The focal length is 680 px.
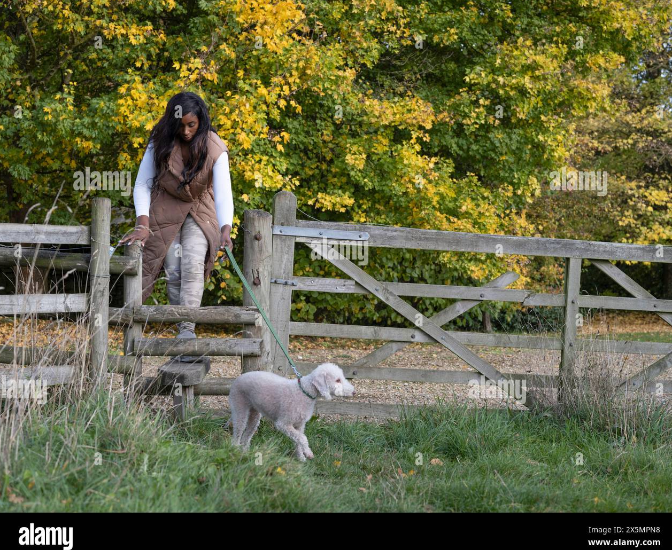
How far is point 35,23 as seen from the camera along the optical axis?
1041 cm

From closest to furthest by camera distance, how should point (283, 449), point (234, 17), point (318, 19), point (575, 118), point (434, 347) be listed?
point (283, 449) < point (234, 17) < point (318, 19) < point (434, 347) < point (575, 118)

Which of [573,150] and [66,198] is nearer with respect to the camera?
[66,198]

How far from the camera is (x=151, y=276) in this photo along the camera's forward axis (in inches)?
198

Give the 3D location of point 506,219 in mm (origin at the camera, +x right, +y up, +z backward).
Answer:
(3109, 1021, -12408)

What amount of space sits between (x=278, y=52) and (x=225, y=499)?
709cm

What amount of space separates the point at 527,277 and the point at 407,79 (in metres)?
4.29

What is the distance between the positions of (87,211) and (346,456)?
29.9ft

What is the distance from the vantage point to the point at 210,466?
366cm

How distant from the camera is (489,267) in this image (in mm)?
11456

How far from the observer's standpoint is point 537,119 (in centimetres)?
1200

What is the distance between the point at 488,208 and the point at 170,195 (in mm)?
7407

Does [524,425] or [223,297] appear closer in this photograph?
[524,425]

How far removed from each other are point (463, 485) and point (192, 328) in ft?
7.43

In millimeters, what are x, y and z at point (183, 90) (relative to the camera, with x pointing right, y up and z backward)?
(-1975, 2386, -8788)

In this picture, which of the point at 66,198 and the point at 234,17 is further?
the point at 66,198

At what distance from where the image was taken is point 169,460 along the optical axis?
11.9 feet

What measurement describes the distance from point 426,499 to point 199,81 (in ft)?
22.5

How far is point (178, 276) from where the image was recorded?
5151mm

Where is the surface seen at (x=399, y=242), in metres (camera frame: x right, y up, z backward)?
(0.55, 0.28, -5.84)

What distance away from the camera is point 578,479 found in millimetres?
4310

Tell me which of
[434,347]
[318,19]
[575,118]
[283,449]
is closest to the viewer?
[283,449]

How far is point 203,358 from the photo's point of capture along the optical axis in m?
5.08
